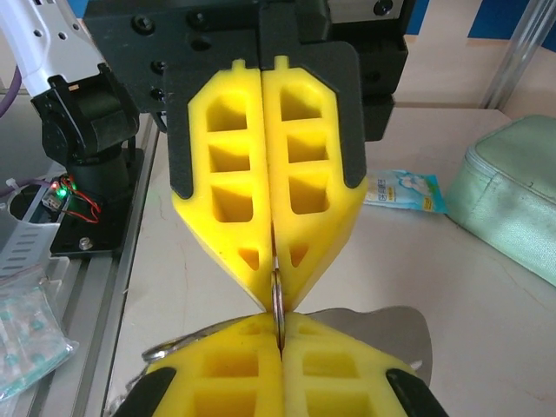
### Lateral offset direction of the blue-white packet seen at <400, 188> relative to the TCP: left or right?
Right

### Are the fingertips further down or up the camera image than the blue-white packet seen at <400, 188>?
Down

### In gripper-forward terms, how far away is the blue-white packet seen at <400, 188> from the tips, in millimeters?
About 352 millimeters

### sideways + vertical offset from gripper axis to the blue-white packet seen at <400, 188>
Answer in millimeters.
162 millimeters right; 109 millimeters down

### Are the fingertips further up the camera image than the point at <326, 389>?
Yes

